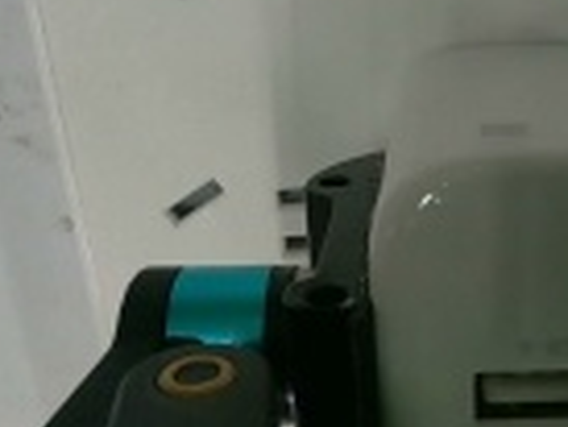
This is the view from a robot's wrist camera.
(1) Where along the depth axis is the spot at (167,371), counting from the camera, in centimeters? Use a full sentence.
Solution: Along the camera's viewing axis, the spot at (167,371) is 7.7cm out.
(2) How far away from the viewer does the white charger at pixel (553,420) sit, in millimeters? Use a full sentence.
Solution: The camera is separated from the white charger at pixel (553,420) by 79mm.
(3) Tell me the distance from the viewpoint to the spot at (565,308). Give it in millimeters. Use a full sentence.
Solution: The estimated depth of the spot at (565,308) from the camera is 76mm.
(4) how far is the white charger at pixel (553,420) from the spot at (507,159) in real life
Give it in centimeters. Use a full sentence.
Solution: The 3D distance between the spot at (507,159) and the white charger at pixel (553,420) comes to 2.5cm.
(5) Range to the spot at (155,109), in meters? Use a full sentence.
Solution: The estimated depth of the spot at (155,109) from the camera is 0.114m.
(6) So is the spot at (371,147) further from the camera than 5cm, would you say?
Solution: Yes
